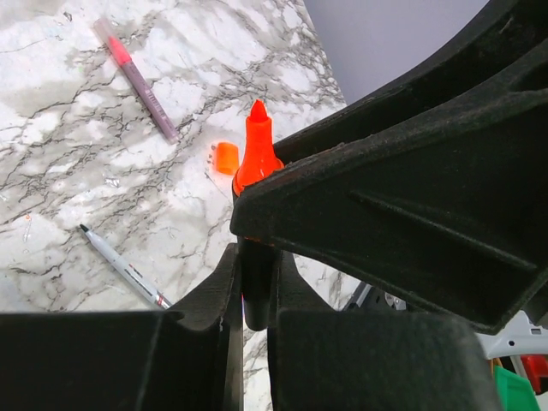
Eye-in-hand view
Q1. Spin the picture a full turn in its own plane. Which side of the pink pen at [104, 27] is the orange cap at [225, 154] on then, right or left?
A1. Right

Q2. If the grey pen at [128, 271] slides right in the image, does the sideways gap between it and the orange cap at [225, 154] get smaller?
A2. Yes

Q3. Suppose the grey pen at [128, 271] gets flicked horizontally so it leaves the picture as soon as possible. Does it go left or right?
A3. Left

